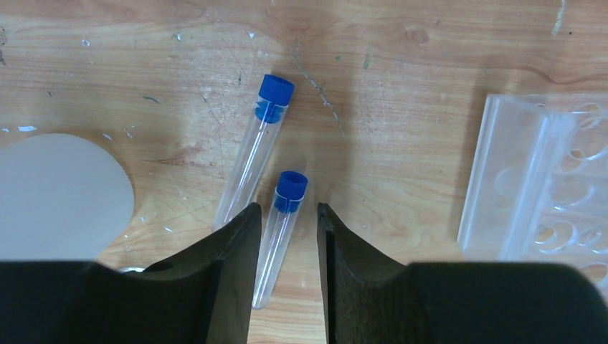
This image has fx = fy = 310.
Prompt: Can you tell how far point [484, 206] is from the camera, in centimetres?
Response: ~14.4 cm

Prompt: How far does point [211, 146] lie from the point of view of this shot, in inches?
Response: ~5.6 in

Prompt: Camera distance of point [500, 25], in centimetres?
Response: ~11.4 cm

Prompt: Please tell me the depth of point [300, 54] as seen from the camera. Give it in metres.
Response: ~0.122 m

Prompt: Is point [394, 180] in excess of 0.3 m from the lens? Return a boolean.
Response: False

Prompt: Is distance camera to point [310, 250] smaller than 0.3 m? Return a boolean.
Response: True

